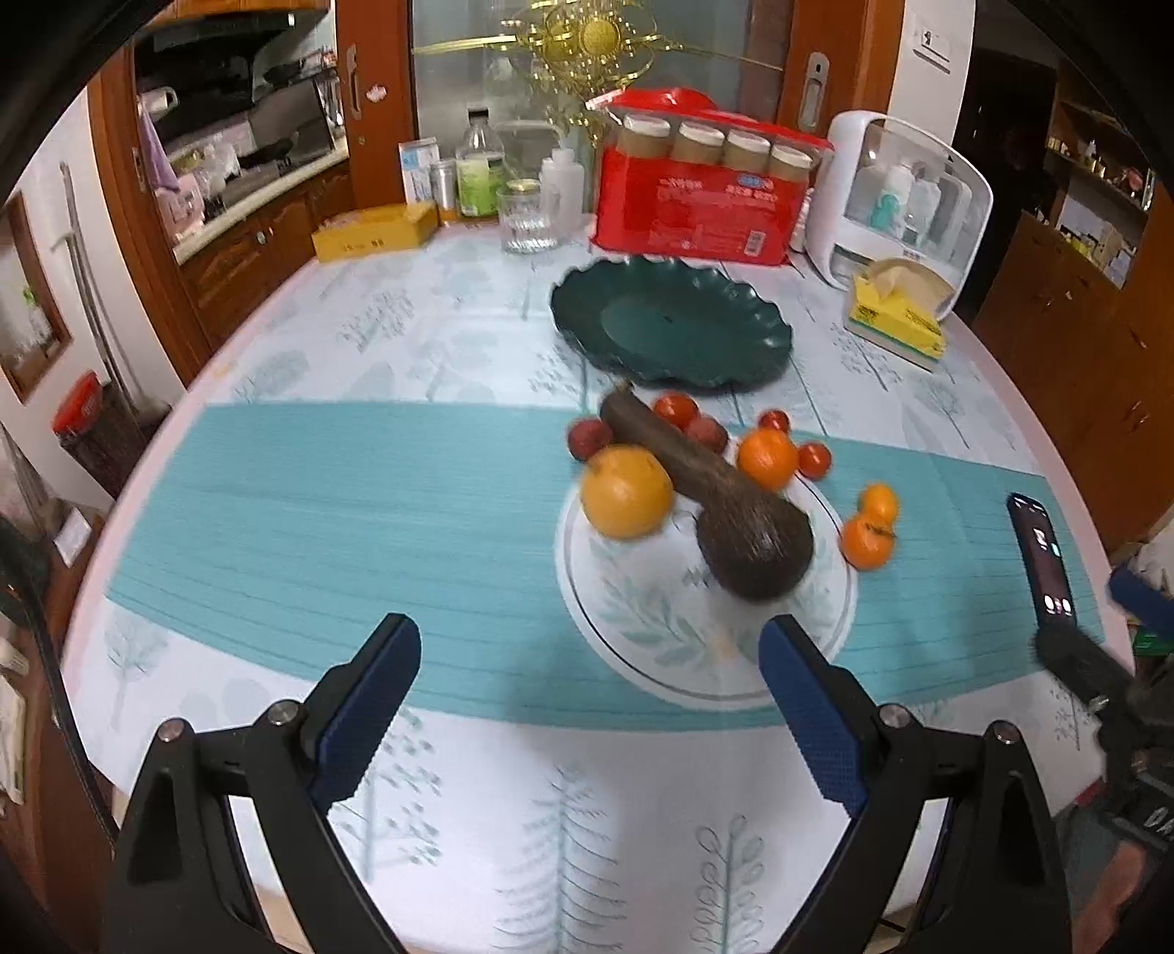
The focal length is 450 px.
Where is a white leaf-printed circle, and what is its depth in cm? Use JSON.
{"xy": [660, 646], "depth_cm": 23.6}
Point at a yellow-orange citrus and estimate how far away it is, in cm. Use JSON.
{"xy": [626, 492], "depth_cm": 24.6}
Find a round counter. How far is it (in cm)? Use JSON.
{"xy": [293, 456], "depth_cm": 30.6}
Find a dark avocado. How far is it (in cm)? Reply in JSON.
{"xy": [756, 547], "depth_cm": 22.2}
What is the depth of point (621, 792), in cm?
18.8
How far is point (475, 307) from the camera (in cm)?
43.5
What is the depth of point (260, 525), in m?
0.27
